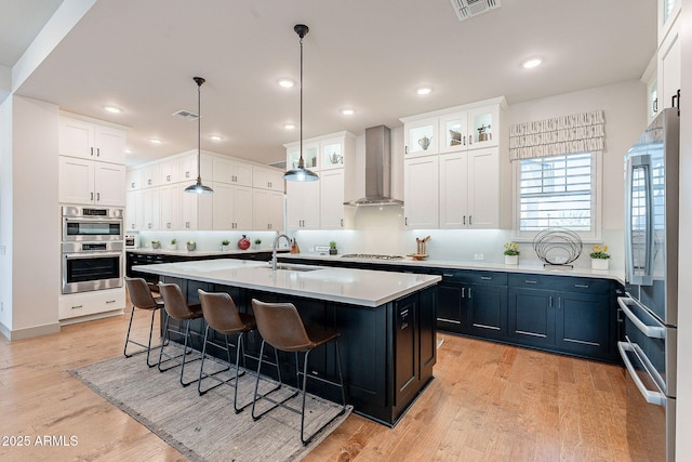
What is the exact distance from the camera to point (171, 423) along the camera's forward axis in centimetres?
223

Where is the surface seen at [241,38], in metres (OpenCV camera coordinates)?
(-0.88, -1.62, 2.72)

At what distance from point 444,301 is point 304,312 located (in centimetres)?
216

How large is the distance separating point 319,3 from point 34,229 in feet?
14.4

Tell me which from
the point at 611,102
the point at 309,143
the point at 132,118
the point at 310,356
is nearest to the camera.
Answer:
the point at 310,356

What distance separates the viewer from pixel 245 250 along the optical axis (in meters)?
7.46

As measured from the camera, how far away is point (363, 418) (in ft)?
7.58

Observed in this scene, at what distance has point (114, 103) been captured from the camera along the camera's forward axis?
4129 mm

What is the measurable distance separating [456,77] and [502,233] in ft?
6.81

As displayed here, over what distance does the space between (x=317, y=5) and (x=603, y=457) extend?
11.4ft

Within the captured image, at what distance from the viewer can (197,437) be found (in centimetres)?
208

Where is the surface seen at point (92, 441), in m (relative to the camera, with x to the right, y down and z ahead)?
(-1.60, 1.33, 2.05)

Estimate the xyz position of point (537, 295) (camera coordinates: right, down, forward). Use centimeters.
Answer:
(210, 71, 354)

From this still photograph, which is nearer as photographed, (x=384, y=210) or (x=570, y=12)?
(x=570, y=12)

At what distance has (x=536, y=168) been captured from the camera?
4027 mm

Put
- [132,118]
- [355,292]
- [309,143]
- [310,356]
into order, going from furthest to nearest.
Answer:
1. [309,143]
2. [132,118]
3. [310,356]
4. [355,292]

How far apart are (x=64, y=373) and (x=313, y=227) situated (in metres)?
3.65

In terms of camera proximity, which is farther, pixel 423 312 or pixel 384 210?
pixel 384 210

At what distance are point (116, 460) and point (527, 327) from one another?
12.4 feet

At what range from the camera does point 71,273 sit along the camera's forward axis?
4.44 meters

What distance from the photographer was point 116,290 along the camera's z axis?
16.2ft

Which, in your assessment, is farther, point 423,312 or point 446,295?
point 446,295

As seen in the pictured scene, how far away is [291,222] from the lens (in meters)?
6.02
